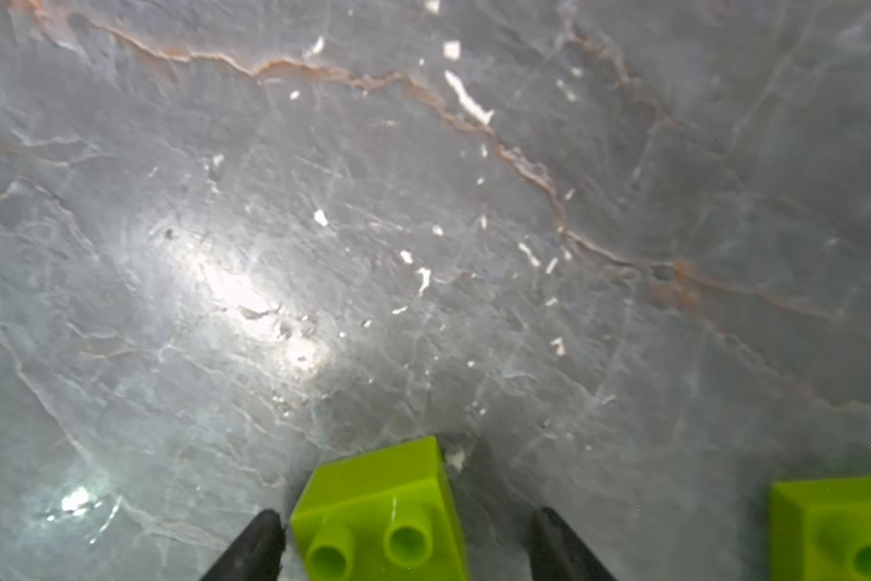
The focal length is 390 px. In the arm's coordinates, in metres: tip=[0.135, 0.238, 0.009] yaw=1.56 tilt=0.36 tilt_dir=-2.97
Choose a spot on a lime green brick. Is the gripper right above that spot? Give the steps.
Lime green brick: pixel (387, 549)
Where the gripper would land: (411, 521)
Gap right in the picture ≈ -0.003 m
Gap up in the picture ≈ 0.008 m, ignoring height (the point only appears below the landing spot because of the viewpoint)
Picture right, in the arm's axes = (cos(yaw), sin(yaw)) = (cos(1.56), sin(1.56)) = (0.011, 1.000)
Picture up, in the arm's axes = (-sin(yaw), cos(yaw)) = (-1.000, 0.011)
Move = gap right × picture right + gap up × picture up = -0.003 × (0.011, 1.000) + 0.008 × (-1.000, 0.011) = (-0.008, -0.003) m
Target = tip + move = (0.135, 0.238) + (-0.008, -0.003) = (0.127, 0.235) m
Length of the move = √((-0.008)² + (-0.003)²) = 0.009 m
Lined up (within 0.02 m)? 0.009 < 0.02, so yes
